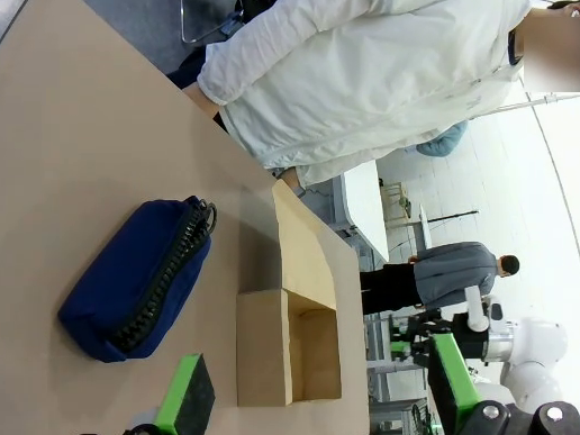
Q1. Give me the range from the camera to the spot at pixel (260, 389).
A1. Around 57.6 centimeters

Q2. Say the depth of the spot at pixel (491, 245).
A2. Around 412.9 centimeters

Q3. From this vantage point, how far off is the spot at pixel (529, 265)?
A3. Around 386.2 centimeters

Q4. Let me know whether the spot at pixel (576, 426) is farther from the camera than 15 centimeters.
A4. Nope

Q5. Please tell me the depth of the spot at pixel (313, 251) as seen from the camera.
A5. Around 78.3 centimeters

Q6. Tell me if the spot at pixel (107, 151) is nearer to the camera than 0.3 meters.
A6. Nope

